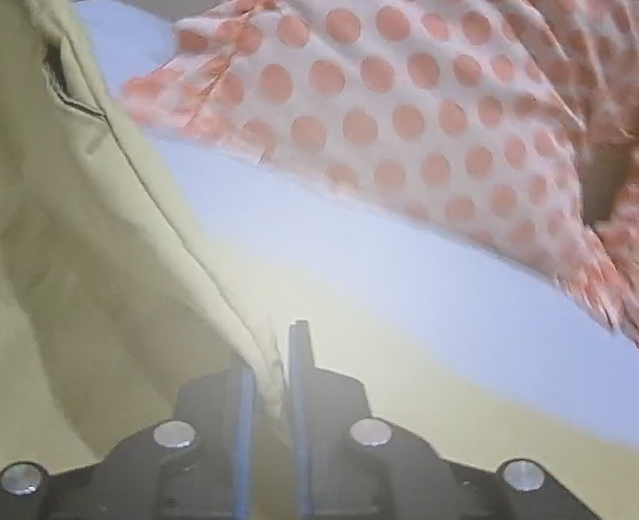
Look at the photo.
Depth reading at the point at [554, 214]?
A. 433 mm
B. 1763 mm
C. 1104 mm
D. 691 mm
A

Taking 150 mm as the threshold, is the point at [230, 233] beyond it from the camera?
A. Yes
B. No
A

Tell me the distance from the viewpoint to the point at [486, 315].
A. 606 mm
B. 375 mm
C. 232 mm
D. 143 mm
B

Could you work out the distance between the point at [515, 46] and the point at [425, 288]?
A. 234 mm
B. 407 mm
A

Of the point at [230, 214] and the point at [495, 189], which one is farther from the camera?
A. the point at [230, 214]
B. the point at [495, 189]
B

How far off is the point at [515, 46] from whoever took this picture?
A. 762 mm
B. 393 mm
B

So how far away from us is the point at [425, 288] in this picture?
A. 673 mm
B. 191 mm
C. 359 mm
C

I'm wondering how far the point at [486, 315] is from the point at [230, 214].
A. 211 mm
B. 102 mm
A

